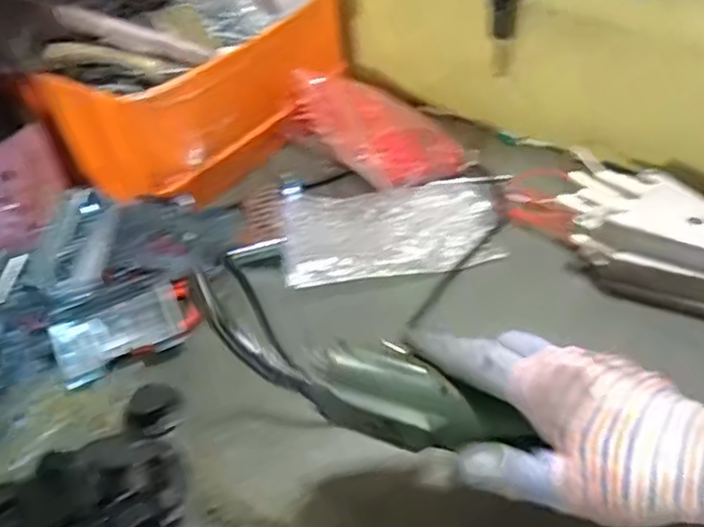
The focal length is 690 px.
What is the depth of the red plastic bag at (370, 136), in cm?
60.6
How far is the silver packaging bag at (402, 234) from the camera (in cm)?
54.9
